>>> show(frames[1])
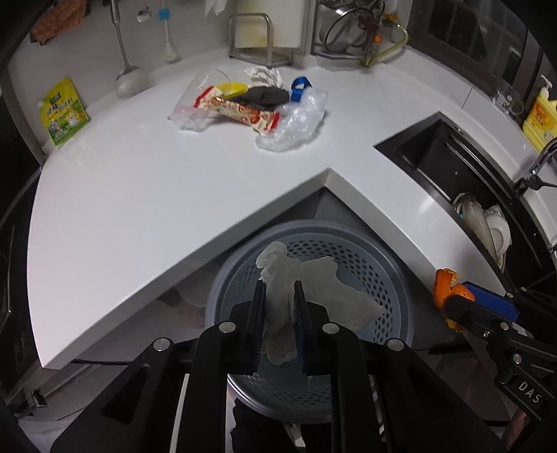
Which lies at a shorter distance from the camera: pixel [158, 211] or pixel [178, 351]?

Pixel [178, 351].

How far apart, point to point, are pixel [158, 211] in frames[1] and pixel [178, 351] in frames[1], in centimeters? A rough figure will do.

19cm.

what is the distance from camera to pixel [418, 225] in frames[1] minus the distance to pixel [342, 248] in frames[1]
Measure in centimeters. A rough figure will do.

-10cm.

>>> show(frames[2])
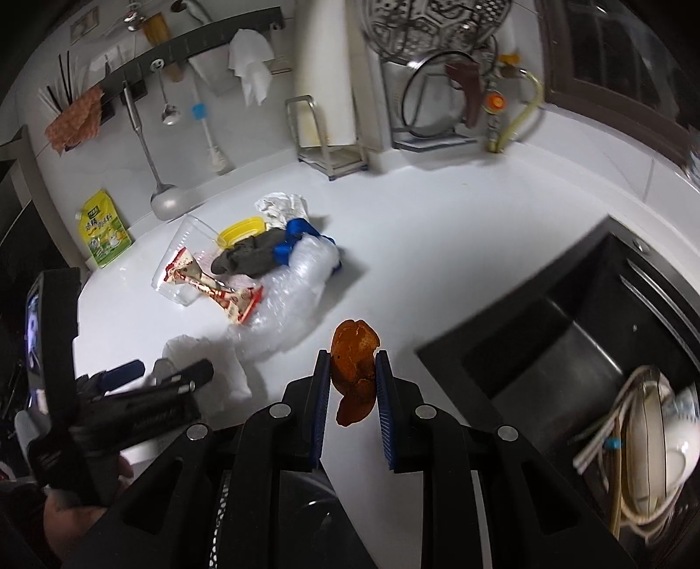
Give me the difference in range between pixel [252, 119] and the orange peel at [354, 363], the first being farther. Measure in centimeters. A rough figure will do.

38cm.

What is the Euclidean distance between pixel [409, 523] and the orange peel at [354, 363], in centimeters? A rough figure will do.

11cm.

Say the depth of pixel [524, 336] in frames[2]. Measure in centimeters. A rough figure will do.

19cm.

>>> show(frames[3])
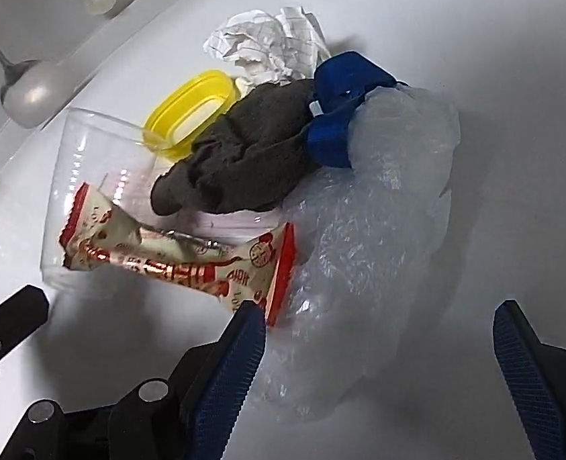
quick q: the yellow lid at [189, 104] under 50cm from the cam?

Yes.

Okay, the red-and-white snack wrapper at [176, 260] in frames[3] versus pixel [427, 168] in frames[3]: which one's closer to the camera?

Pixel [427, 168] in frames[3].

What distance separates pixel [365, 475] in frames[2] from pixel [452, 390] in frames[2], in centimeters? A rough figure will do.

8cm.

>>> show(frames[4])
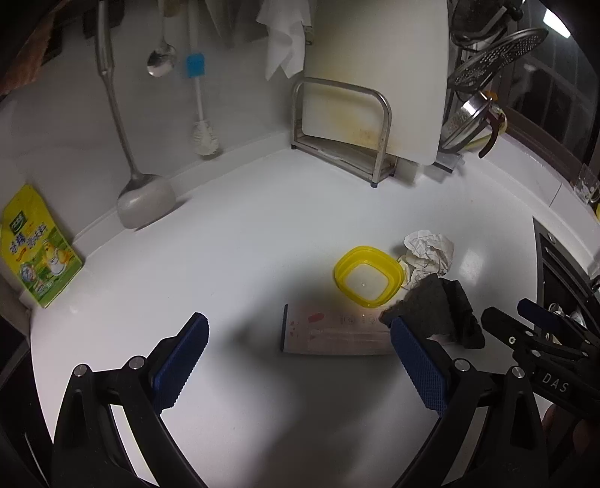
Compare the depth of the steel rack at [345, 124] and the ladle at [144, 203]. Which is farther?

The steel rack.

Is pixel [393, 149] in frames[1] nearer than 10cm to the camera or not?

No.

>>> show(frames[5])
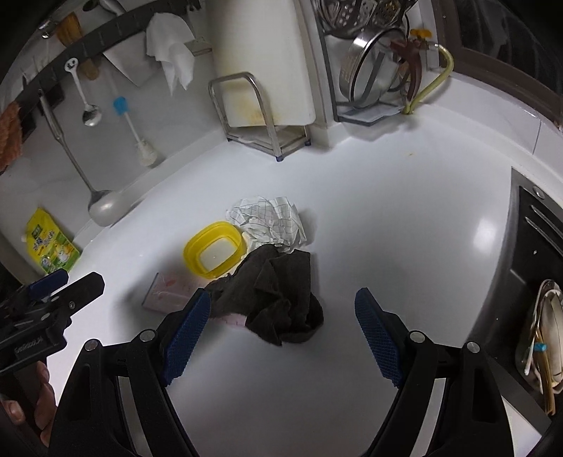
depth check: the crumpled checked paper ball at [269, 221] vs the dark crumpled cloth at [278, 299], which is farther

The crumpled checked paper ball.

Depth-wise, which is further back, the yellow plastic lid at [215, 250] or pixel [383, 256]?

The yellow plastic lid at [215, 250].

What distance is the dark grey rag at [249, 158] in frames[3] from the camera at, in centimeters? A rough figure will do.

17cm.

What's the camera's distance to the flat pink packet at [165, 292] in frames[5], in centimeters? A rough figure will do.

24cm.

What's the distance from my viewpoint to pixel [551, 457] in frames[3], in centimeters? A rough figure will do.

6cm.

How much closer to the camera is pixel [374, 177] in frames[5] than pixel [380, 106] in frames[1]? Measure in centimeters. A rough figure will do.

8cm.

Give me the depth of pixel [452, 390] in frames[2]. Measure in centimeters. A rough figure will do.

17cm.

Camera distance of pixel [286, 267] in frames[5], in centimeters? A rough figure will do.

18cm.

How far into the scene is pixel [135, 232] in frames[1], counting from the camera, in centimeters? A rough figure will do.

20cm.

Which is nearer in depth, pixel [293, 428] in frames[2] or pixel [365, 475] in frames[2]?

Pixel [293, 428] in frames[2].

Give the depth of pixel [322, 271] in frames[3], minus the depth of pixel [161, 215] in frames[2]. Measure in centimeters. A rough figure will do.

-33cm.

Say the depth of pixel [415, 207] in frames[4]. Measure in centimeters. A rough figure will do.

35cm.

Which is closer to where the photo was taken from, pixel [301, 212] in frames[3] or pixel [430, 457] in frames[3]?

Pixel [430, 457] in frames[3].

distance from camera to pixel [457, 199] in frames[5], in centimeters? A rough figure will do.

23cm.

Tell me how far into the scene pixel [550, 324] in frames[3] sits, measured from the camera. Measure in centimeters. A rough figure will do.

12cm.

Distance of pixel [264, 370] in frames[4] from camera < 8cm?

No.

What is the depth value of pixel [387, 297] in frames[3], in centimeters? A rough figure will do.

15cm.

